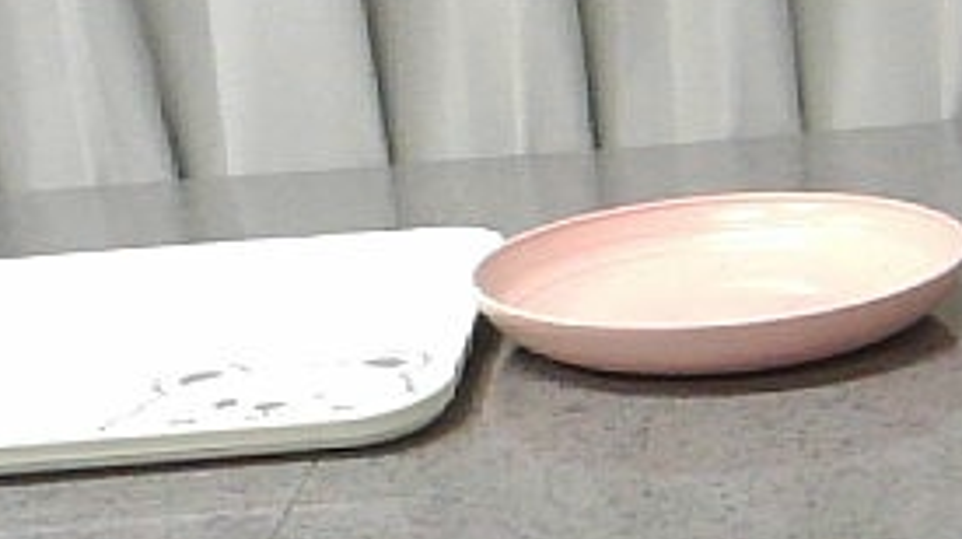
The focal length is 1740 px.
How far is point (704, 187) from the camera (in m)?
0.944
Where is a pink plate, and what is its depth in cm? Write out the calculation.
Location: (711, 285)
Edges: (477, 283), (953, 283)
Apparent size = 953 - 477 = 476 px
Real size ≈ 19.2 cm
Depth = focal length × real size / apparent size = 1740 × 19.2 / 476 = 70.2 cm
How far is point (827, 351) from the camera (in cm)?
61.4
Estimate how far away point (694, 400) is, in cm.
60.4
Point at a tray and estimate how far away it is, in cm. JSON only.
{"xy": [285, 344], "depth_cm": 69.1}
